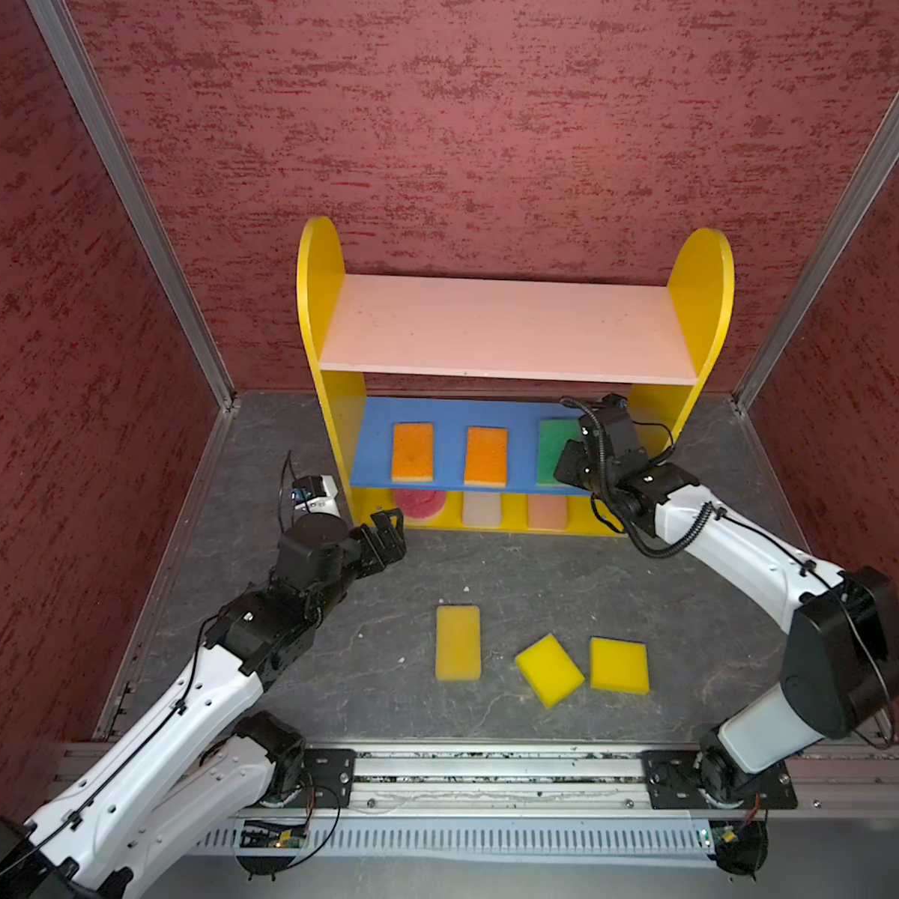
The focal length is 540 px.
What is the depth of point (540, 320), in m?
0.767
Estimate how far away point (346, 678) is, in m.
0.840
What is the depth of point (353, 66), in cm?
76.9
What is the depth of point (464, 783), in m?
0.762
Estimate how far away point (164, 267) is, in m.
0.996
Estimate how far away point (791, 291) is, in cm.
105.7
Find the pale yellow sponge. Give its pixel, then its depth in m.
(458, 631), 0.879 m
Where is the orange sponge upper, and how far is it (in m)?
(413, 444), 0.939 m
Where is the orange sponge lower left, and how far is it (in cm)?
(485, 448), 93.7 cm
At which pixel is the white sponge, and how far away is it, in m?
(481, 509), 0.996 m
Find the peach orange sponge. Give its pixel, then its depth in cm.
(544, 512), 100.1 cm
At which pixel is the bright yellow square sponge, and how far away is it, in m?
(614, 666), 0.848 m
